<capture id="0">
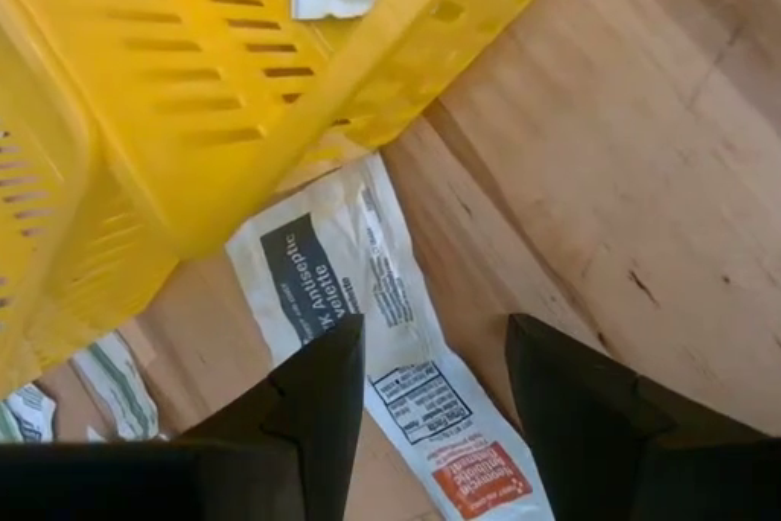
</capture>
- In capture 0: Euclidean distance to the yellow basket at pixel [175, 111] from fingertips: 0.07 m
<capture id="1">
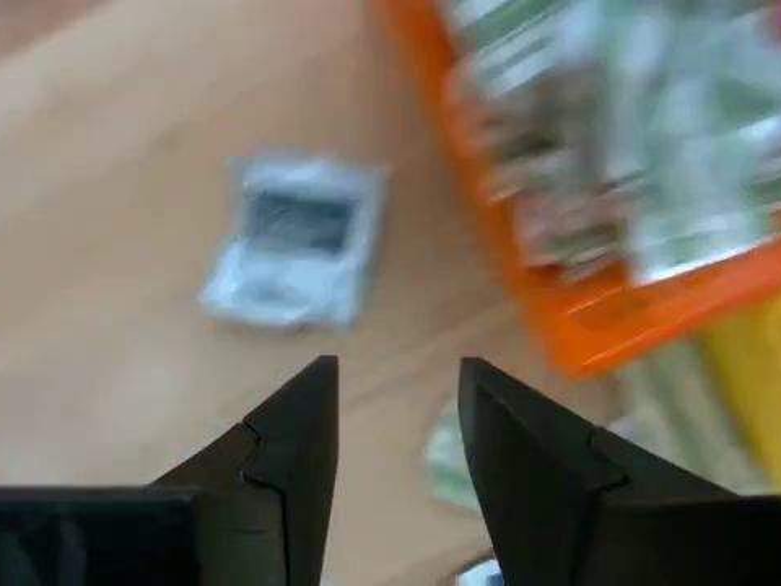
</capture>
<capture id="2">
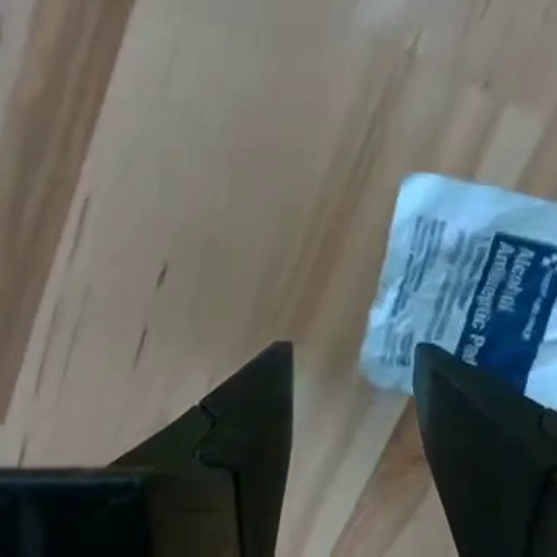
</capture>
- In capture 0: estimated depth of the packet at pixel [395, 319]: 0.12 m
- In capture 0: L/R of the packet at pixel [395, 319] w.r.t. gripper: left
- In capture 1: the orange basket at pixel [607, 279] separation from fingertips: 0.08 m
